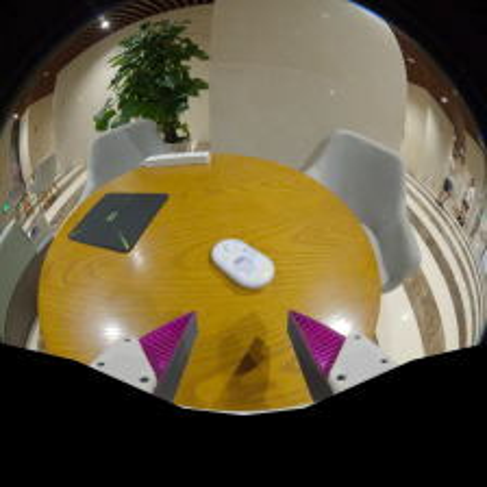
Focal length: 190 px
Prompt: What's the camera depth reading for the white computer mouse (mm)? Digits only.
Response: 266

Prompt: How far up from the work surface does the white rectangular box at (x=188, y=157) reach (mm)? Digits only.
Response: 30

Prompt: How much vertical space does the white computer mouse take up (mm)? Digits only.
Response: 26

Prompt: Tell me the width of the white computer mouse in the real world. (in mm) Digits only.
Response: 52

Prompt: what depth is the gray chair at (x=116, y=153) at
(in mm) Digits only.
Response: 897

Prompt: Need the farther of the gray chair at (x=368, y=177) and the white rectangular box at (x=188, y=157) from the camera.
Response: gray chair

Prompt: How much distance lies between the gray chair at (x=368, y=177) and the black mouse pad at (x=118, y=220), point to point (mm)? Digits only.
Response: 1145

